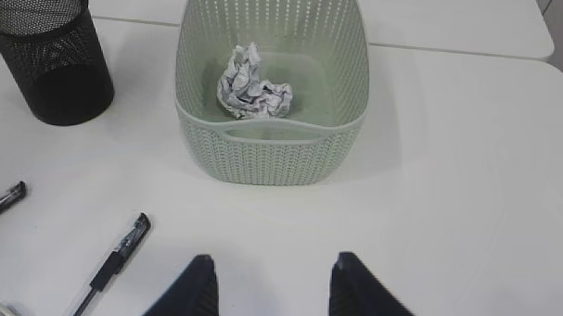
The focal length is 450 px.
(1) Give the along-axis distance from the fingertip plane to the basket at (304, 26). Use centimetres. Round it. Leave out the unit.
Solution: 40
(2) How far are the pincers' tips from the pen holder at (36, 18)? Use centimetres. Round it. Leave out the unit.
Solution: 40
(3) How far to the left or right of where the gripper is pointing is the basket at (304, 26)? Use centimetres. Round it. Leave out the unit. Count right as positive.
Solution: 4
